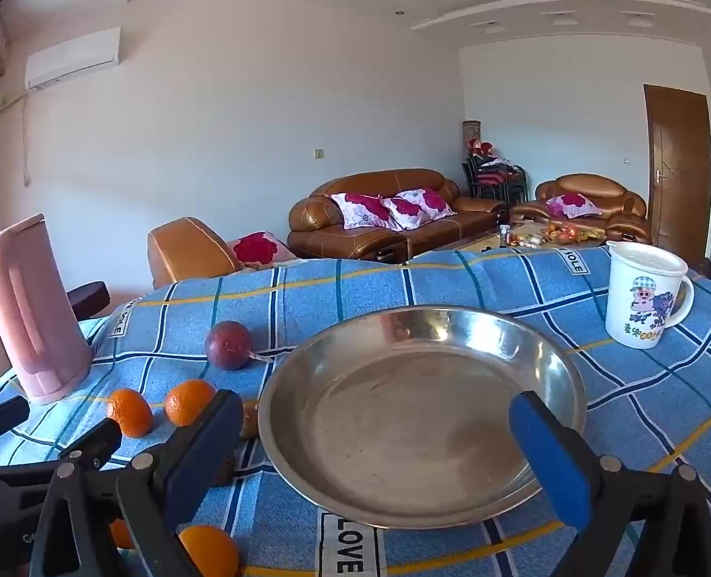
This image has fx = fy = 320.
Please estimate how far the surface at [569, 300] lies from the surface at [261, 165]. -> roughly 258cm
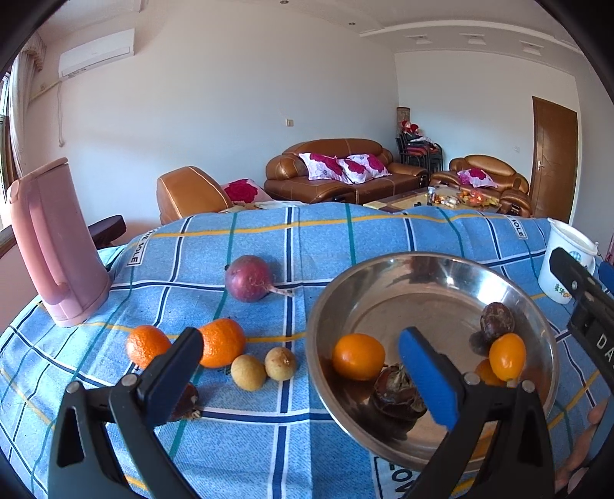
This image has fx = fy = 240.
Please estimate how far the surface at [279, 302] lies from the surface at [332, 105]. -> roughly 329cm
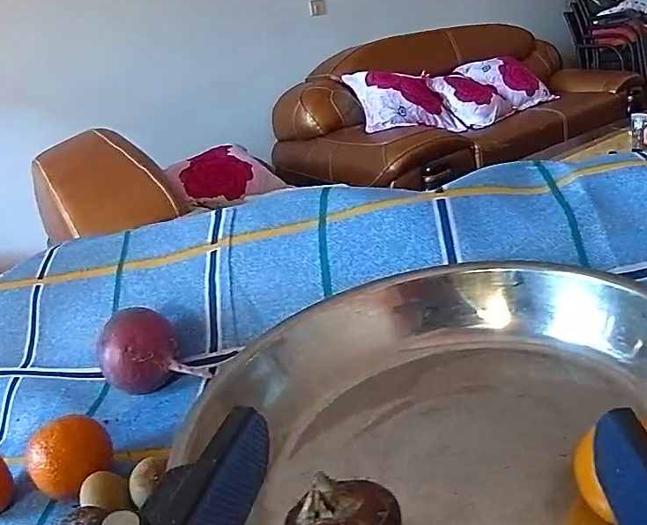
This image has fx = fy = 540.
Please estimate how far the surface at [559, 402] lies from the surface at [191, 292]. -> roughly 24cm
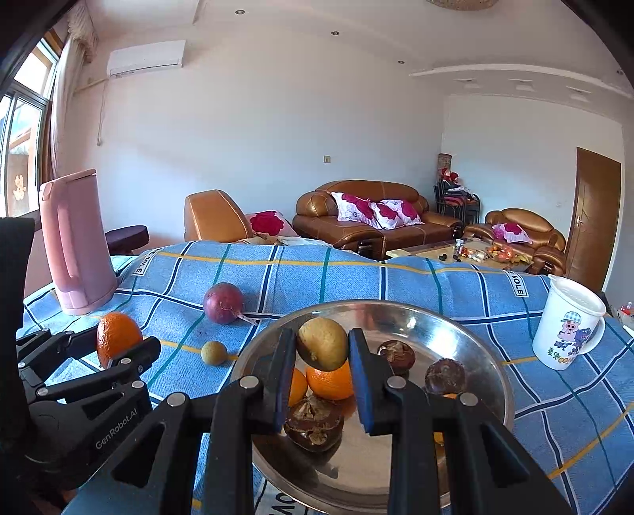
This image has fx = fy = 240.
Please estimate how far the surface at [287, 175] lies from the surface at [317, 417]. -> roughly 264cm
